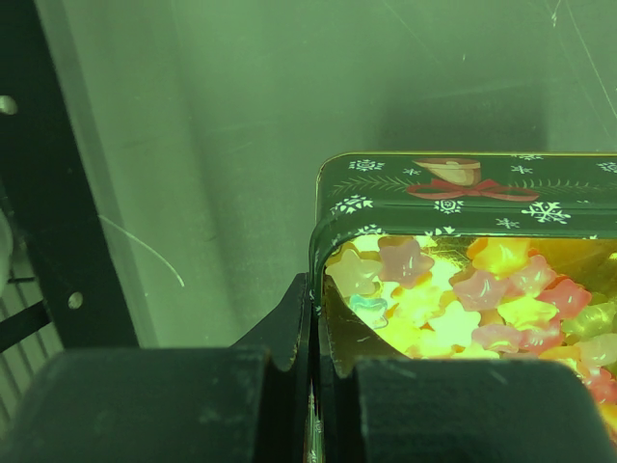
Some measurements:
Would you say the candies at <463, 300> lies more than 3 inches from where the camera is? Yep
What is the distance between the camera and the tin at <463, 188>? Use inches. 4.4
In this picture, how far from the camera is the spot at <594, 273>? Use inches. 6.1
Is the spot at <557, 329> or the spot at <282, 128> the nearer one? spot at <557, 329>
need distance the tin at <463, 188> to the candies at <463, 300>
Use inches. 2.5
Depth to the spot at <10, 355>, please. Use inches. 10.3
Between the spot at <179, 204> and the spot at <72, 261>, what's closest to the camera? spot at <72, 261>
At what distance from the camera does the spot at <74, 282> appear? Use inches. 7.5
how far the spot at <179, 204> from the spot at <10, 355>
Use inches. 6.6
